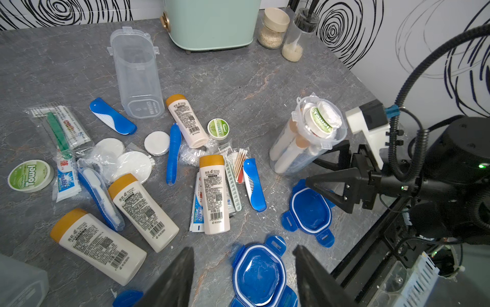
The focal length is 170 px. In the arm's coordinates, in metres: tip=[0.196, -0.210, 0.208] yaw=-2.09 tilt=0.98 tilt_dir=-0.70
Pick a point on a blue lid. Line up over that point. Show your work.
Blue lid: pixel (308, 215)
Going straight down, the gripper lands at: (210, 252)
Gap right in the image ≈ 0.182 m
Gap up in the image ≈ 0.059 m
Image right, in the arm's axes = (cos(yaw), sin(yaw)) = (cos(-2.09), sin(-2.09)) = (-0.496, -0.868)
Image up, in the arm's axes = (-sin(yaw), cos(yaw)) = (0.868, -0.496)
Move = gap right × image right + gap up × image up = 0.182 × (-0.496, -0.868) + 0.059 × (0.868, -0.496) = (-0.039, -0.187) m
Goal = tip + move = (0.196, -0.210) + (-0.039, -0.187) = (0.157, -0.397) m
Distance to move = √((-0.039)² + (-0.187)²) = 0.191 m
Lined up before moving (within 0.02 m)? 0.191 ≥ 0.02, so no
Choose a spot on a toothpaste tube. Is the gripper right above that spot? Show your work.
Toothpaste tube: pixel (69, 183)
Going straight down, the gripper lands at: (210, 252)
Gap right in the image ≈ -0.209 m
Gap up in the image ≈ 0.081 m
Image right, in the arm's axes = (cos(yaw), sin(yaw)) = (cos(-2.09), sin(-2.09)) = (-0.496, -0.868)
Image up, in the arm's axes = (-sin(yaw), cos(yaw)) = (0.868, -0.496)
Move = gap right × image right + gap up × image up = -0.209 × (-0.496, -0.868) + 0.081 × (0.868, -0.496) = (0.174, 0.141) m
Goal = tip + move = (0.196, -0.210) + (0.174, 0.141) = (0.370, -0.069) m
Distance to move = √(0.174² + 0.141²) = 0.224 m
Lined up (within 0.02 m)? 0.224 ≥ 0.02, so no
